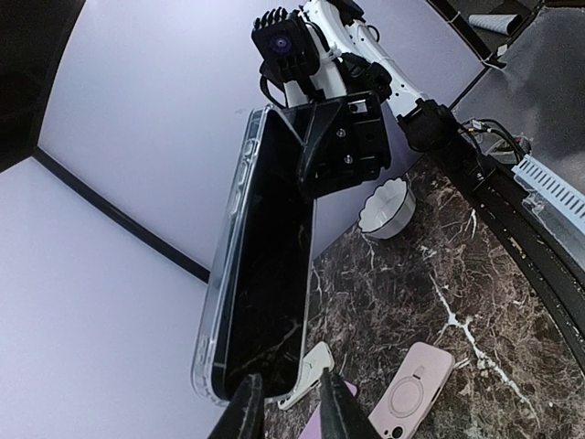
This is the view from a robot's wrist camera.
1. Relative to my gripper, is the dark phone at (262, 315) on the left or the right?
Left
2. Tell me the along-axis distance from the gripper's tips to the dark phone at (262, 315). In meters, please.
0.040 m
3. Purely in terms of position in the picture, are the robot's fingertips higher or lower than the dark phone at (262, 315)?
Lower
